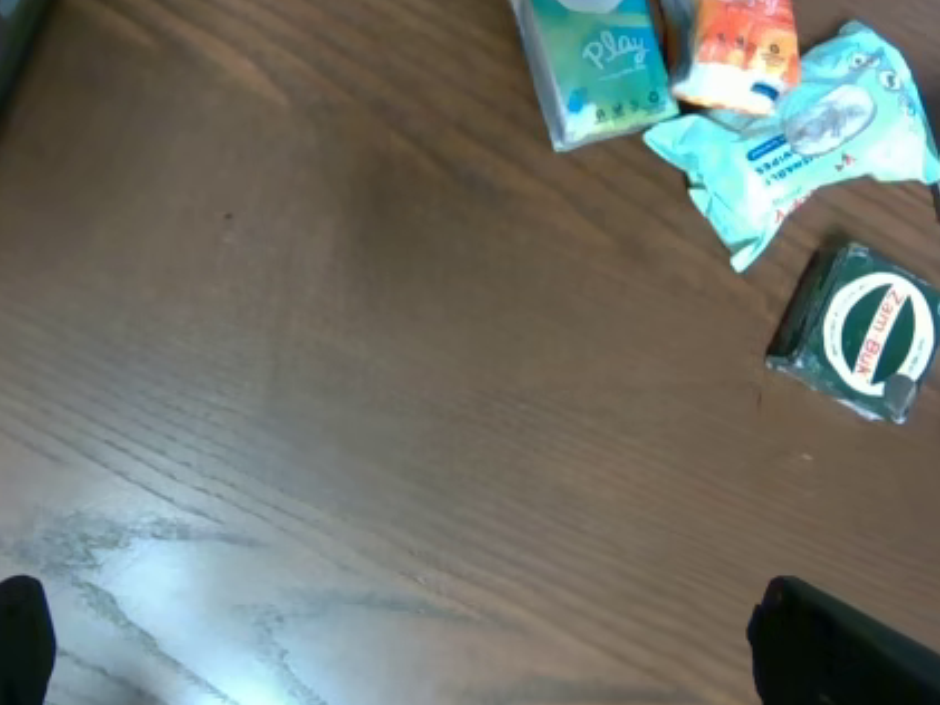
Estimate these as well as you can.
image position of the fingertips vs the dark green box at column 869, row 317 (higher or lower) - lower
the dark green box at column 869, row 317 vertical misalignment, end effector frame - down: 5.1 cm
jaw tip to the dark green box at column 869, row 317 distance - 31.8 cm
